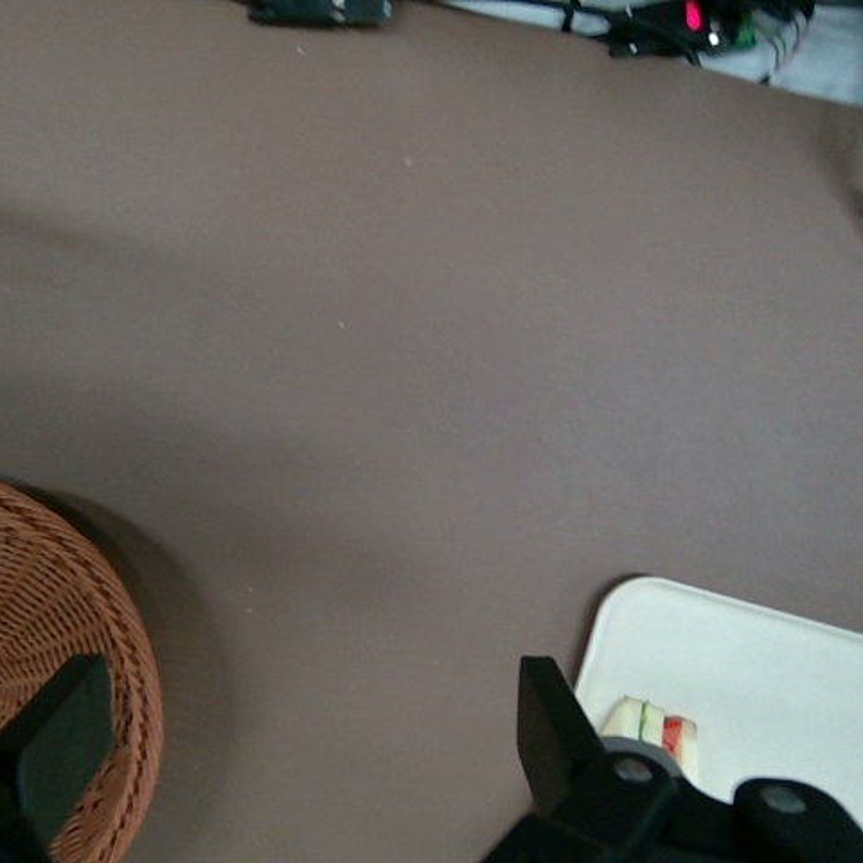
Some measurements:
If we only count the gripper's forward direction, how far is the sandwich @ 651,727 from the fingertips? Roughly 24.8 centimetres
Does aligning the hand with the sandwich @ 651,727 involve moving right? Yep
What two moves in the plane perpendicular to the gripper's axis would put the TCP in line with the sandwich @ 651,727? Right 19.0 centimetres, down 17.2 centimetres
